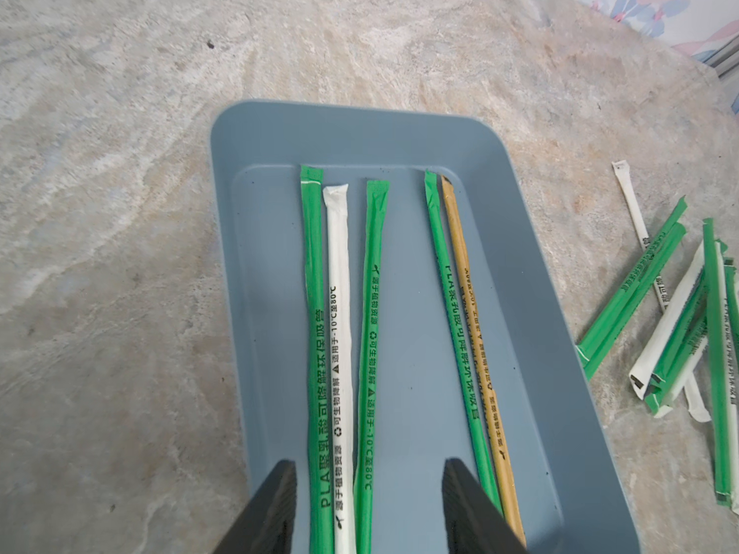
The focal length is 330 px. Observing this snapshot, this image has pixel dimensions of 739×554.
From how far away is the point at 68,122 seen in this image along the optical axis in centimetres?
17.8

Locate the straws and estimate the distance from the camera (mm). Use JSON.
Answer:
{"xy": [635, 288], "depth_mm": 282}

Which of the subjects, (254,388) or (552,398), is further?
(552,398)

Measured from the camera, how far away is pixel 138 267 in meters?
0.168

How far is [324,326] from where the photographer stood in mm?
179

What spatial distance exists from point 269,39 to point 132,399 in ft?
0.748

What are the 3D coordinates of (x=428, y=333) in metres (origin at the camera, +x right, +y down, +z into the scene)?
(0.036, 0.033, 0.203)

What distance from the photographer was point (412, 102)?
0.875 feet

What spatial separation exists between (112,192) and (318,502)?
178 mm

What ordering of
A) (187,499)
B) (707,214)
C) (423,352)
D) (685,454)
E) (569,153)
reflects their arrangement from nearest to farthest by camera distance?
1. (187,499)
2. (423,352)
3. (685,454)
4. (569,153)
5. (707,214)

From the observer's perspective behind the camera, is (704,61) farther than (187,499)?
Yes

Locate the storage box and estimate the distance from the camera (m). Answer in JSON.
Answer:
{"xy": [532, 299], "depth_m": 0.211}

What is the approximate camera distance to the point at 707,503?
24.7cm

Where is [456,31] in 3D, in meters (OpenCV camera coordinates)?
(0.082, -0.216, 0.315)

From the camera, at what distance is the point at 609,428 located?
0.235 m

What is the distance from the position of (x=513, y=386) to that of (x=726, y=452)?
8.07 inches

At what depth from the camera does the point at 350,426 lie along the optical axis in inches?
6.51

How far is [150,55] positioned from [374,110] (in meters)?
0.141

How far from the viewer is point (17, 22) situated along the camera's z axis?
0.185 metres
